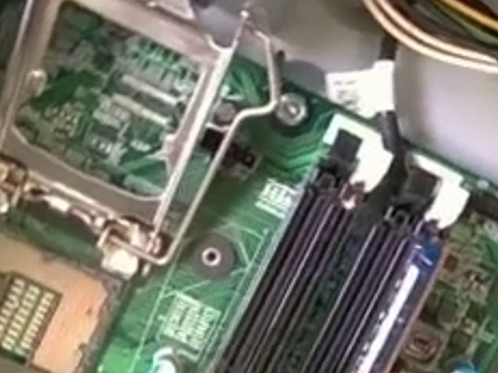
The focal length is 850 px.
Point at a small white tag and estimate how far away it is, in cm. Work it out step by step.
Position in the image: (365, 89)
Opposite edges: (326, 89), (393, 89)
Span in pixels = 393 − 326 = 67 px
Actual span ≈ 1.8 cm
Depth = focal length × actual span ÷ span in pixels = 850 × 1.8 ÷ 67 = 22.8 cm
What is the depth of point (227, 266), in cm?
22.2
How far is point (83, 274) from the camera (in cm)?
21.9
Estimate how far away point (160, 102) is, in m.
0.217
